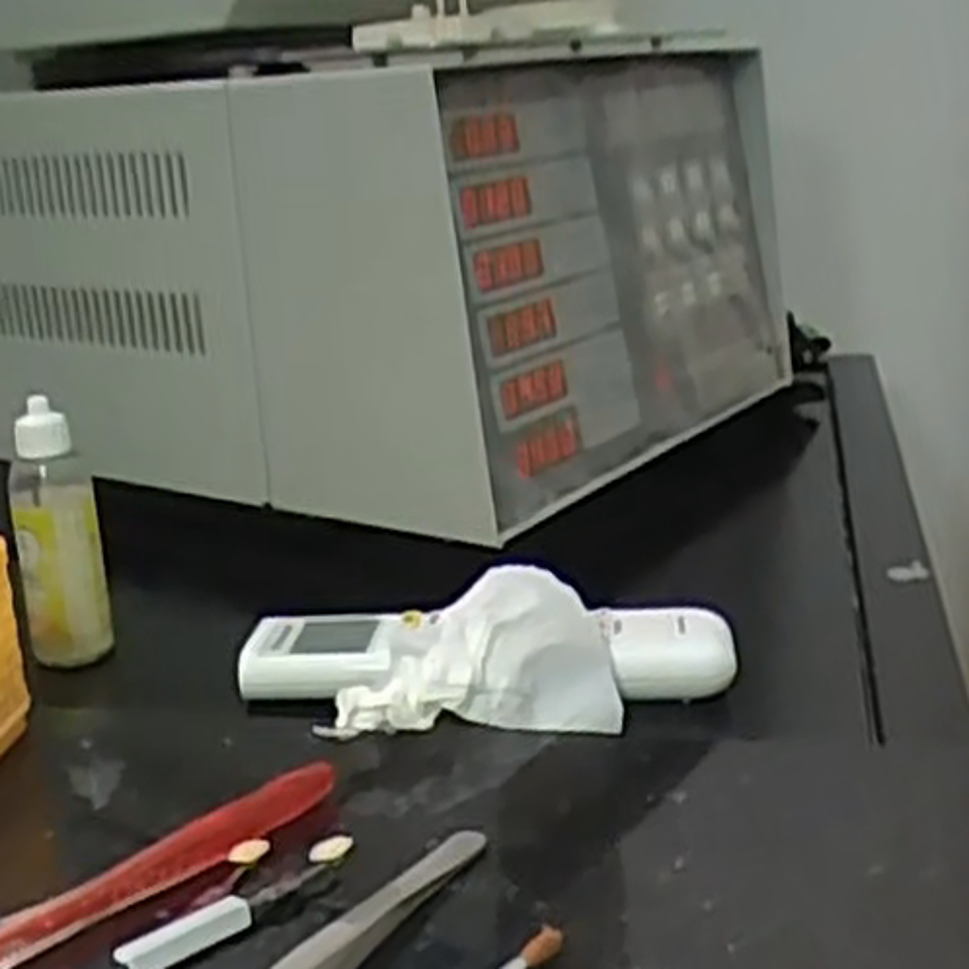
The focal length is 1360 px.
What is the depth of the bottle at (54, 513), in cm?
54.7
